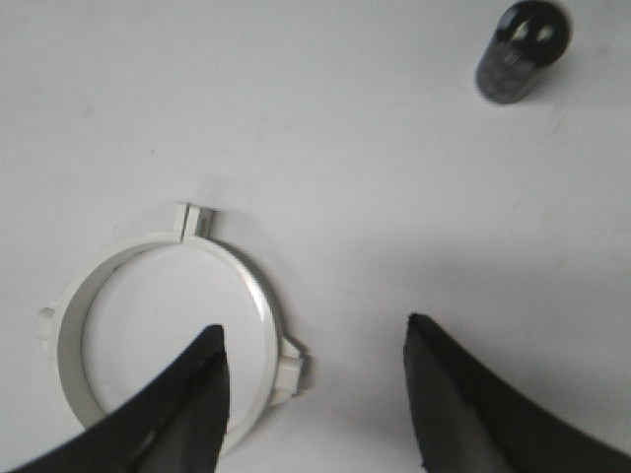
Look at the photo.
I'm trying to tell which is farther from the camera, the point at (188, 93) or the point at (622, 378). Use a full sentence.
Of the point at (188, 93) and the point at (622, 378), the one with the larger depth is the point at (188, 93).
What's the 3D distance the point at (523, 322) to the point at (188, 93)? Roughly is fine. Use a full sentence.
A straight line from the point at (523, 322) to the point at (188, 93) would be 9 inches long.
Using depth, how far is the point at (258, 102) from the point at (299, 86)? Roughly is fine. Use a full sentence.
A straight line from the point at (258, 102) to the point at (299, 86) would be 1 inch long.
what is distance of the point at (299, 86) to the camera
Roughly is fine. Use a full sentence.
Seen from the camera, the point at (299, 86) lies at a depth of 11 inches.
Is the point at (258, 102) more distant from the camera than 5 inches?
yes
